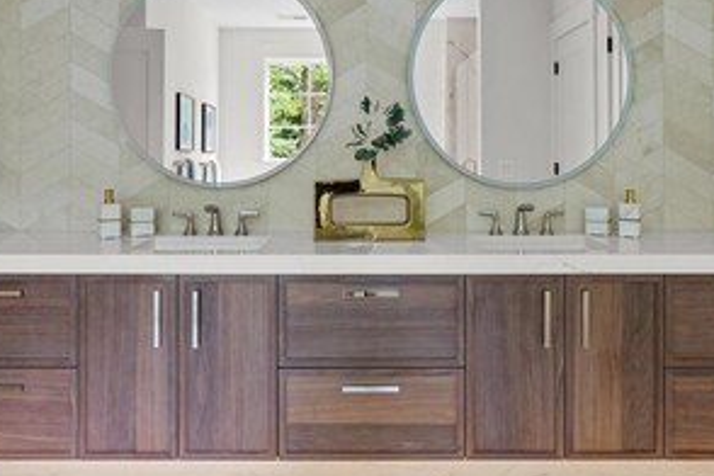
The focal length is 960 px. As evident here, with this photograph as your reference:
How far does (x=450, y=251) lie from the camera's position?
285cm

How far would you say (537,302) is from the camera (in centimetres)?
278

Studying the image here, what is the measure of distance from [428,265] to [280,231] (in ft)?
2.86

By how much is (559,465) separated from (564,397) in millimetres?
840

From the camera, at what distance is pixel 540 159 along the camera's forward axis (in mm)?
3412

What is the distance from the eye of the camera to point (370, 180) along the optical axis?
3.34 meters

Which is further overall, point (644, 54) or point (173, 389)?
point (644, 54)

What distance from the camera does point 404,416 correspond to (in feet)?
9.22

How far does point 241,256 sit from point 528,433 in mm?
976

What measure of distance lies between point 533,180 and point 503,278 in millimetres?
750

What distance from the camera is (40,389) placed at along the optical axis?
112 inches

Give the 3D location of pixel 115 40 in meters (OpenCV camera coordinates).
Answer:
(-0.88, -0.72, 3.46)

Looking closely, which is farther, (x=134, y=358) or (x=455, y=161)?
(x=455, y=161)

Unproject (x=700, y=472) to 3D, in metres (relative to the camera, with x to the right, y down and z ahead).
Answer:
(1.22, 0.82, 3.43)

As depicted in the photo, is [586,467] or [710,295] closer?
[710,295]

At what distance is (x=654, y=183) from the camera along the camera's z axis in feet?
11.3

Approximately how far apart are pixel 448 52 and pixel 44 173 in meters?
1.53

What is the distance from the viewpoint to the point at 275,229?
3501 millimetres

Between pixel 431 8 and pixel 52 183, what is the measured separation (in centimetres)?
151

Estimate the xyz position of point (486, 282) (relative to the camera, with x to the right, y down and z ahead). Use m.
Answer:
(0.38, 0.13, 2.78)

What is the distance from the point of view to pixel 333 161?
346cm
